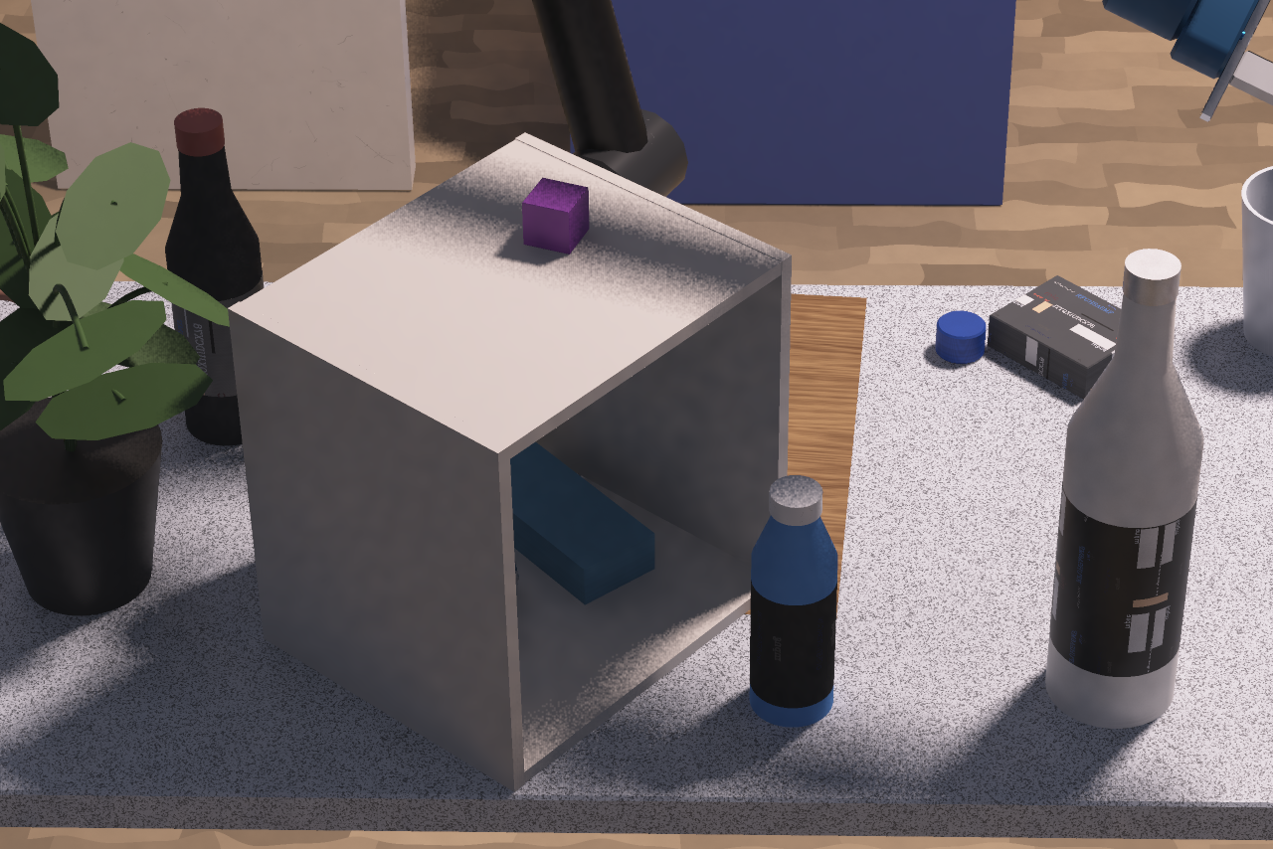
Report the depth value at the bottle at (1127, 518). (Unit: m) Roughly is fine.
1.7 m
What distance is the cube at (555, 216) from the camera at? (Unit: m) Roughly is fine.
1.8 m
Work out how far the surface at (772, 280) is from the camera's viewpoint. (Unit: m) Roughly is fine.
1.8 m
